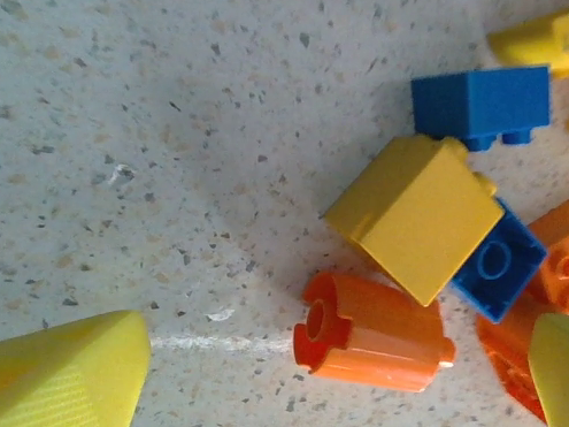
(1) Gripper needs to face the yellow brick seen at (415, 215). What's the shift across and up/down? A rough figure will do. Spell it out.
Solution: right by twenty-two millimetres and up by four millimetres
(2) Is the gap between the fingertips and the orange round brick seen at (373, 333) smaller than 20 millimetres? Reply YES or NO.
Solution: NO
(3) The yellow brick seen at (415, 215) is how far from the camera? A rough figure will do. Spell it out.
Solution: one hundred twenty-seven millimetres
